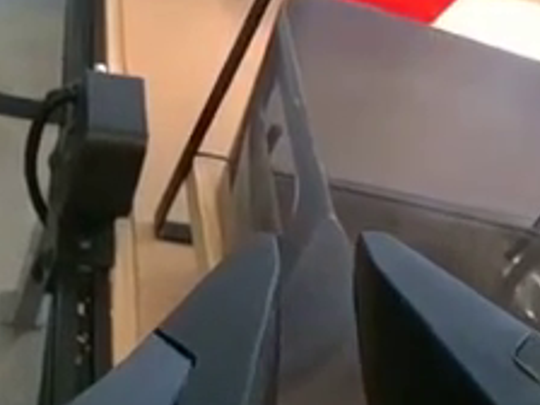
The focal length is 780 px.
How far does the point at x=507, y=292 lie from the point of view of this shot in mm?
Roughly 381 millimeters
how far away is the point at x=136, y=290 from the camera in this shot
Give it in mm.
Roughly 323 millimeters
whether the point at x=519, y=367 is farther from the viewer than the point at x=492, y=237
No
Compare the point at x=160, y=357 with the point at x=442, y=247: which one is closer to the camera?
The point at x=160, y=357
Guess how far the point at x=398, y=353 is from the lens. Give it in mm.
Roughly 88 millimeters
